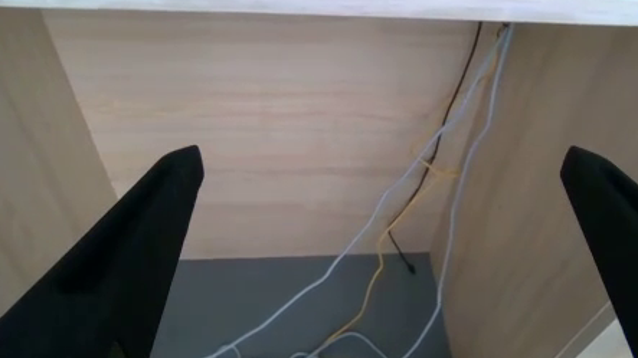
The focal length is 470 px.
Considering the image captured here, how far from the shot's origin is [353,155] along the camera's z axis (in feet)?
3.30

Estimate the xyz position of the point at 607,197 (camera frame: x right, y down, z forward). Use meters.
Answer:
(0.067, 0.004, 0.106)

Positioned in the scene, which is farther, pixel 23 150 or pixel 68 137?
pixel 68 137

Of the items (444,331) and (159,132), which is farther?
(444,331)

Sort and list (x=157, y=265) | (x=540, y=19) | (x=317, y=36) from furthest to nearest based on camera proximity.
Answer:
(x=317, y=36) > (x=540, y=19) > (x=157, y=265)

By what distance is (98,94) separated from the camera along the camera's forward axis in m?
0.87

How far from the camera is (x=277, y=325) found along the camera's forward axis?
1137 mm

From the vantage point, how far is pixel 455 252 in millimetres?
1052

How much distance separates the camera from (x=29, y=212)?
2.379 ft

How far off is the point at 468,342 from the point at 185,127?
72.8cm

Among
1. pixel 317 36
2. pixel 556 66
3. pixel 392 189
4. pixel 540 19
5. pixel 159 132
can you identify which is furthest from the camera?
pixel 392 189

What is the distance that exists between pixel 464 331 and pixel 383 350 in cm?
19.8

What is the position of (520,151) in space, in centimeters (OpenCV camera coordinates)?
(32.9, -4.3, 75.9)

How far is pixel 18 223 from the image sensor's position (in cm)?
69.9

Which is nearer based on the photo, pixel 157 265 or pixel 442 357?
pixel 157 265

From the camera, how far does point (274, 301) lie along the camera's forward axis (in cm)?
117.7

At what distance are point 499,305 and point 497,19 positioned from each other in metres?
0.71

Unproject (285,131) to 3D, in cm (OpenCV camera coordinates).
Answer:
(-6.1, -9.0, 95.0)

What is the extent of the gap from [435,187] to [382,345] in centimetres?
38.9

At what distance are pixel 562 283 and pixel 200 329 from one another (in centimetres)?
80.6

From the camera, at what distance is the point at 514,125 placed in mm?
774

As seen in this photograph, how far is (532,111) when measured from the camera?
720 mm

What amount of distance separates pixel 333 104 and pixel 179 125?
0.29m
